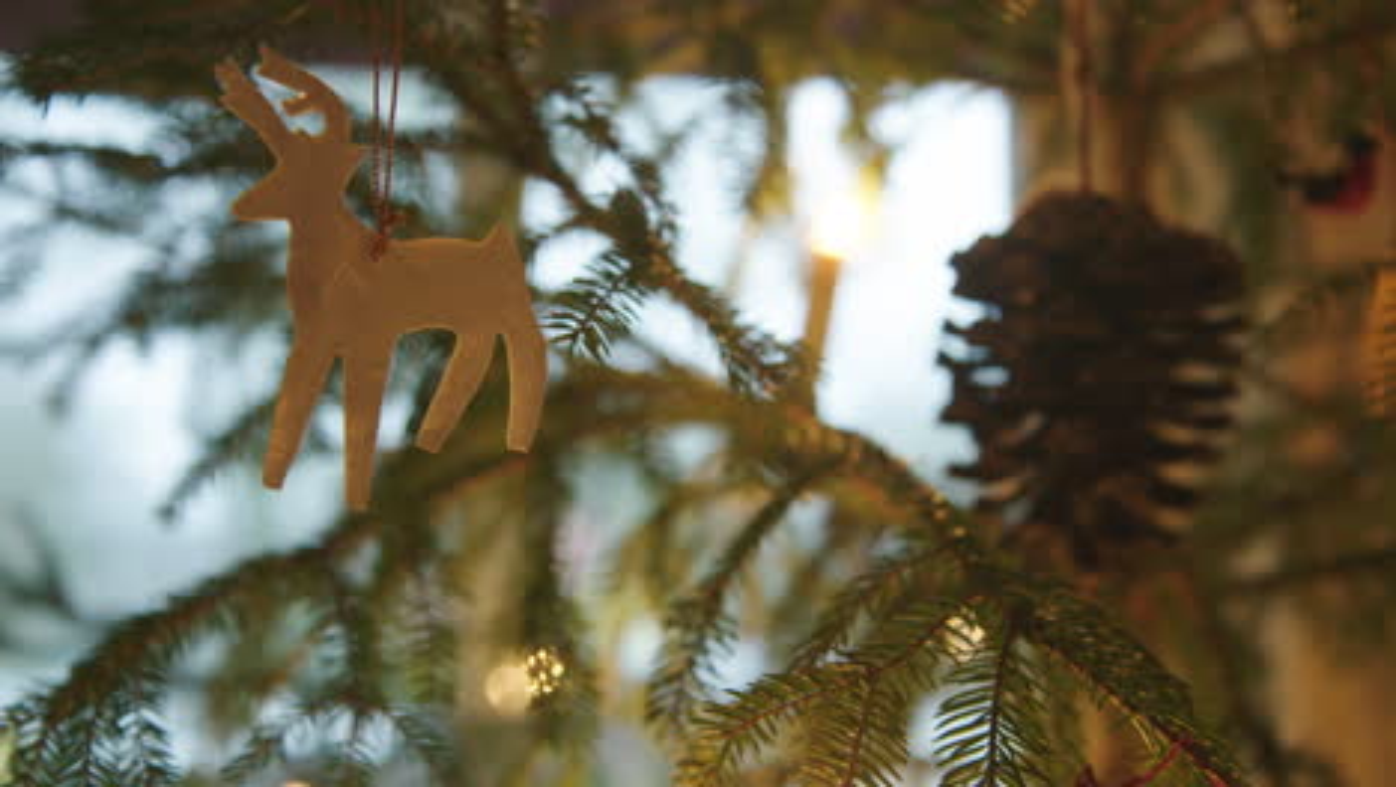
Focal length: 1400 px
### Can you estimate how wide the pine cone ornament located at column 1093, row 371 actually is? Answer in centimeters. A rough figure will do. Digits only.
7

### Guess how far the wooden reindeer ornament located at column 371, row 287 is from the lens. Answer in centimeters. A rough figure will do. Digits only.
26

### Need to know how long the wooden reindeer ornament located at column 371, row 287 is before moving on. Answer in centimeters. A rough figure will do. Digits only.
9

### How much is the distance from the wooden reindeer ornament located at column 371, row 287 to the pine cone ornament located at column 1093, row 371? Answer in centimeters. A rough figure will do. Digits only.
16

